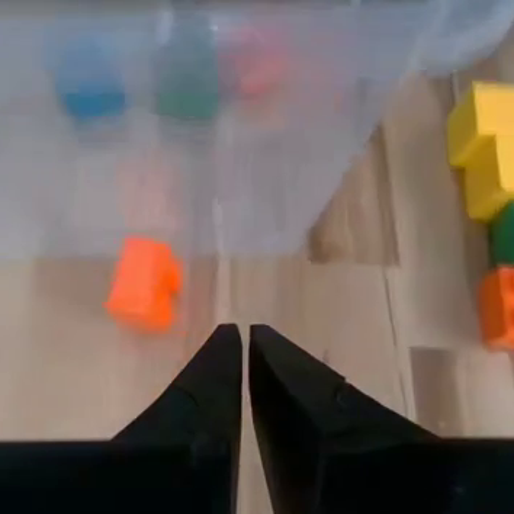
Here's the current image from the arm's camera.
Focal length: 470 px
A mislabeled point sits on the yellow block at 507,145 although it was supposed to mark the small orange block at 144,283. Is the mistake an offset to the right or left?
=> right
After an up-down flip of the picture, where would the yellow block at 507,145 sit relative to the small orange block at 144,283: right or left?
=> right
